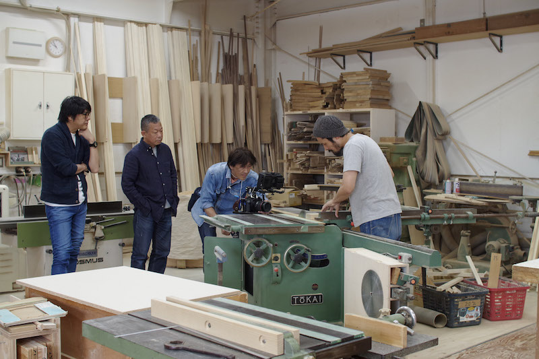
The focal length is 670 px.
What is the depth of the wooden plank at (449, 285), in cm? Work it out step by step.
Edge pixels: (437, 290), (463, 278)
Real size: about 23.3 cm
Size in pixels = sqrt((463 - 437)^2 + (290 - 278)^2) = 29 px
Distance = focal length * real size / size in pixels = 670 * 23.3 / 29 = 538.3 cm
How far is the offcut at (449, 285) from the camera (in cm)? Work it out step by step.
Edge pixels: (437, 290), (463, 278)
Real size: about 23.2 cm
Size in pixels = sqrt((463 - 437)^2 + (290 - 278)^2) = 29 px
Distance = focal length * real size / size in pixels = 670 * 23.2 / 29 = 536.0 cm
